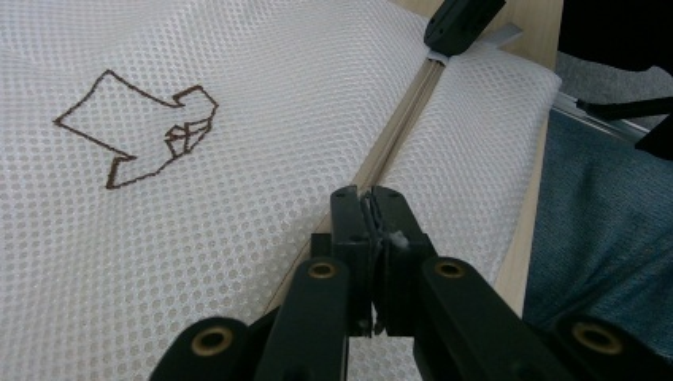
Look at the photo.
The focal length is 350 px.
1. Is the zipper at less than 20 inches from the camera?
Yep
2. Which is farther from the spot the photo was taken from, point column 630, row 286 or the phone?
Phone not visible
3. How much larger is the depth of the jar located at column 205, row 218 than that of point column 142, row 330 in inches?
Not found
